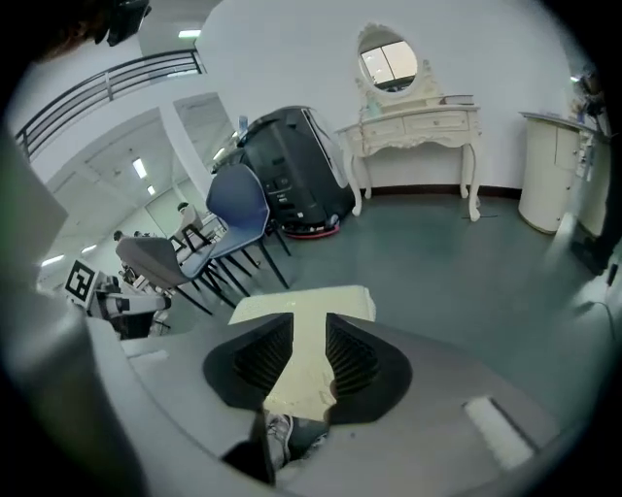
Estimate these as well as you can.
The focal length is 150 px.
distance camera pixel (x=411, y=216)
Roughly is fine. approx. 101 cm
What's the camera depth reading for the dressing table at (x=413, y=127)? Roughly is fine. approx. 64 cm
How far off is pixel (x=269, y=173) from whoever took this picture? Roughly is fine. approx. 108 cm
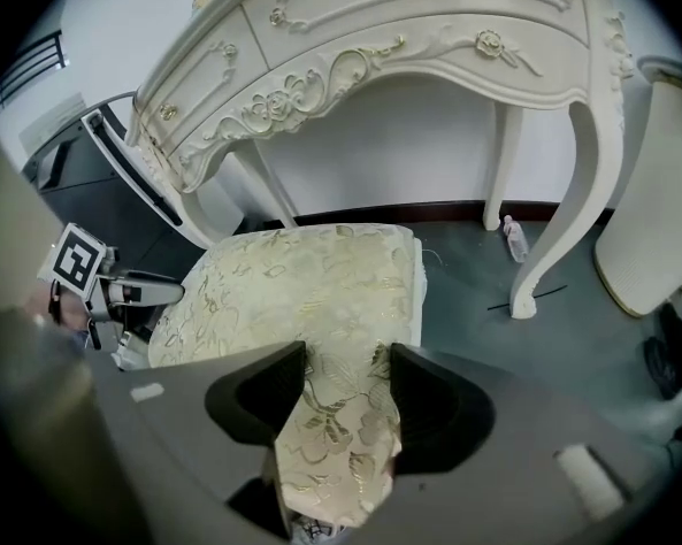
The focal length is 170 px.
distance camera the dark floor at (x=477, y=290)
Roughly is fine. approx. 46 cm
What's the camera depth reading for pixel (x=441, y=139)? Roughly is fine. approx. 41 cm
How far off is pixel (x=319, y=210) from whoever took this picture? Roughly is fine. approx. 82 cm
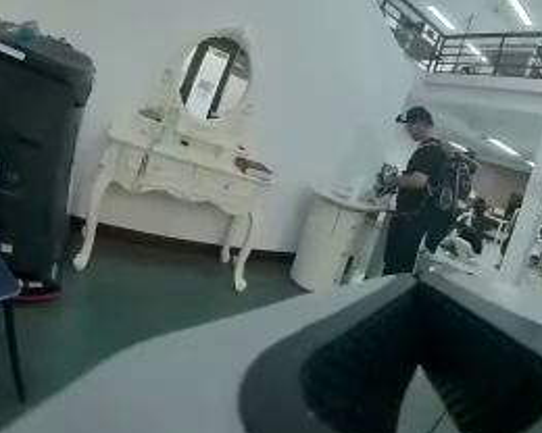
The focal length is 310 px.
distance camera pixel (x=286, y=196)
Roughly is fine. approx. 267 cm
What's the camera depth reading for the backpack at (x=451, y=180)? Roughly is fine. approx. 198 cm
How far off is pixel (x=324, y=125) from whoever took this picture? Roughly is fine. approx. 258 cm
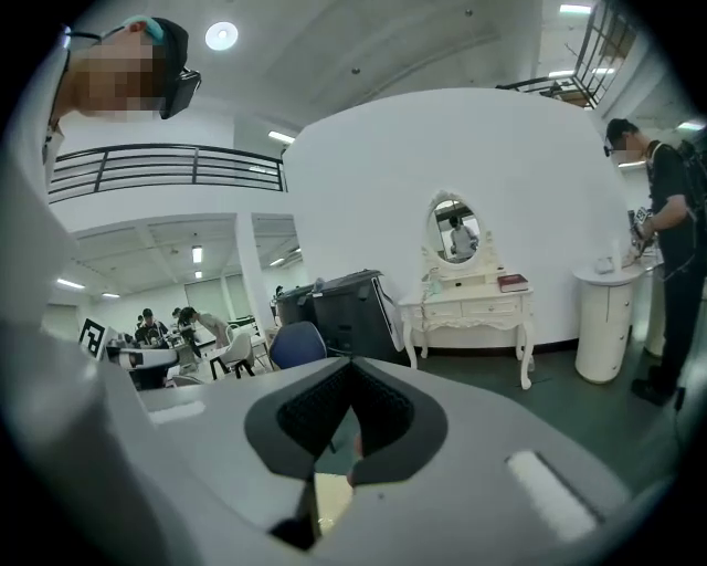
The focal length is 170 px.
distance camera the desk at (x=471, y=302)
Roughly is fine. approx. 99 cm
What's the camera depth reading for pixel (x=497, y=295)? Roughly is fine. approx. 86 cm
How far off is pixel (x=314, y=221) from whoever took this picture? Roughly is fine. approx. 243 cm
